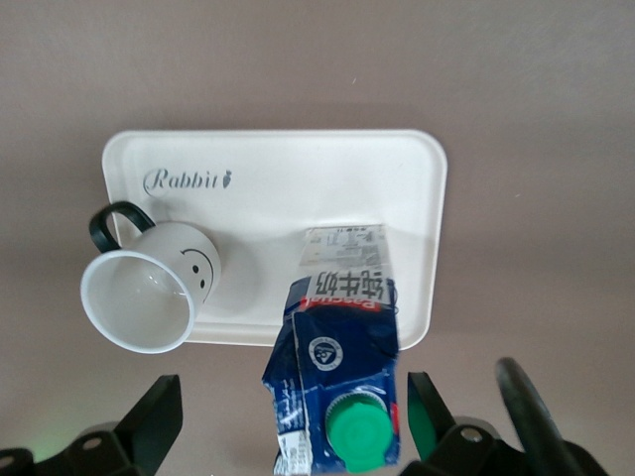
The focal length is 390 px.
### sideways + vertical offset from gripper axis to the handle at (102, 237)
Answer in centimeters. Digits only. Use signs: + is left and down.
+15.9, -4.5

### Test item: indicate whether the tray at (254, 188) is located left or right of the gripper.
left

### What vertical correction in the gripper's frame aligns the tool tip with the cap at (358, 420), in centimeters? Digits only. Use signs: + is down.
+3.2

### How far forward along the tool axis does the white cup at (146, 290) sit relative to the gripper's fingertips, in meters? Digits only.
0.201

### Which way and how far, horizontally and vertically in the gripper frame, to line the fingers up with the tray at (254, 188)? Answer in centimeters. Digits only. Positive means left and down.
+4.7, -8.4

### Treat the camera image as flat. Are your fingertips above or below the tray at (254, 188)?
below

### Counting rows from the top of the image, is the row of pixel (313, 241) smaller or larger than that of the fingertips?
smaller

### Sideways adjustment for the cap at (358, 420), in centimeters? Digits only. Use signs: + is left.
-3.0

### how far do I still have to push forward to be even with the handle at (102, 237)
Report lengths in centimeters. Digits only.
14.4

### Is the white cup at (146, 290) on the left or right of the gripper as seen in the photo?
left

